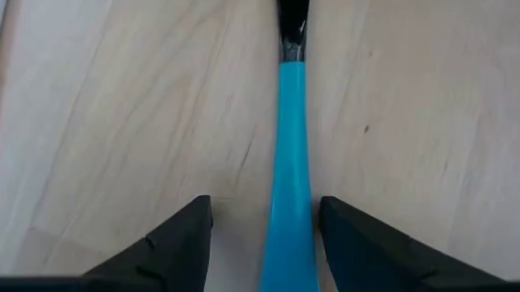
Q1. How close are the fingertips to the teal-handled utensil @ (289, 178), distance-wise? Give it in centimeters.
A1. 1.6 cm from the fingertips.

